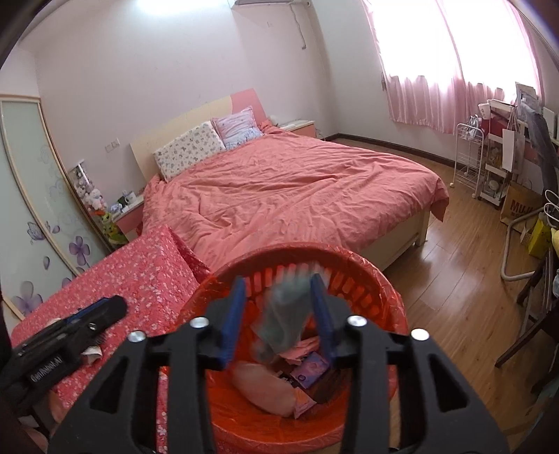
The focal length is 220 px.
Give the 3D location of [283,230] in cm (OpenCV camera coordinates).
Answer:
(1.7, 0.9, 72.5)

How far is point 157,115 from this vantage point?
173.8cm

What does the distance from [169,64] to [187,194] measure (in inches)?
61.66

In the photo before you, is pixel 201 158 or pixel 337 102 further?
pixel 337 102

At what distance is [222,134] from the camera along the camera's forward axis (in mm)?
1958

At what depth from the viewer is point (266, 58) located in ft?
6.42

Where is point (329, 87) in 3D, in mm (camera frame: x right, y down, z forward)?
(693, -1897, 2419)

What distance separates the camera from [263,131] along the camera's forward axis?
2076 mm

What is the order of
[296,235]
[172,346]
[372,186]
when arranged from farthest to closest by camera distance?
[372,186] > [296,235] > [172,346]

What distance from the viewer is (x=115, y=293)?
0.31m

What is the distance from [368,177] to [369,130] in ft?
6.34

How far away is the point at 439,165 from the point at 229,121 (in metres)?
2.20

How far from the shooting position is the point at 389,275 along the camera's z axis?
98.7 centimetres

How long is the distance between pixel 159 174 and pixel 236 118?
97.8cm

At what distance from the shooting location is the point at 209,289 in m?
0.28

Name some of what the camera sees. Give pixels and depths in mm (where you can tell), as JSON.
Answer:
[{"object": "red basket", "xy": [367, 279], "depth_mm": 234}, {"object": "wooden floor", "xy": [454, 279], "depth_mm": 810}, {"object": "purple wrapper", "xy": [310, 370], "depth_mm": 352}, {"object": "pale pink bag", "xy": [262, 388]}]

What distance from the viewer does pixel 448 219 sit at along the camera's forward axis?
44.30 inches

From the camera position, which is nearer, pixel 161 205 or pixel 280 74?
pixel 161 205
